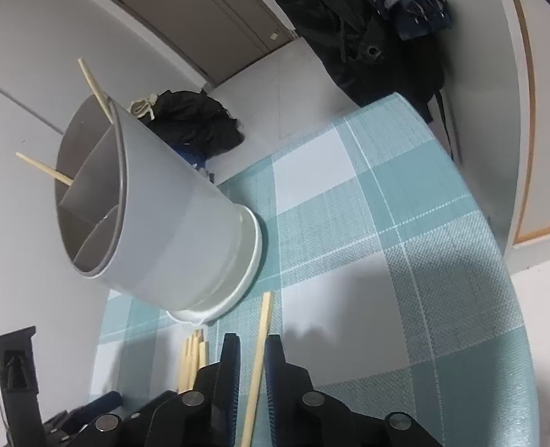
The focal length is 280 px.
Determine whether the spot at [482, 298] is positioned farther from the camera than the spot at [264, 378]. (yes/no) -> No.
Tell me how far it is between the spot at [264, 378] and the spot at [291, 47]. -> Around 2.243 metres.
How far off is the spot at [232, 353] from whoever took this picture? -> Around 0.099 metres.
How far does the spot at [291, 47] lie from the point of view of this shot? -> Around 1.859 metres.
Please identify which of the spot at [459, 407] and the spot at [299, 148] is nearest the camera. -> The spot at [459, 407].
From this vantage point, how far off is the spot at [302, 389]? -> Around 0.080 metres.
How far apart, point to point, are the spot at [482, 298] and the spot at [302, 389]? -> Around 0.102 metres.
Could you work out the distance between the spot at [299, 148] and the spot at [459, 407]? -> Around 0.249 metres.
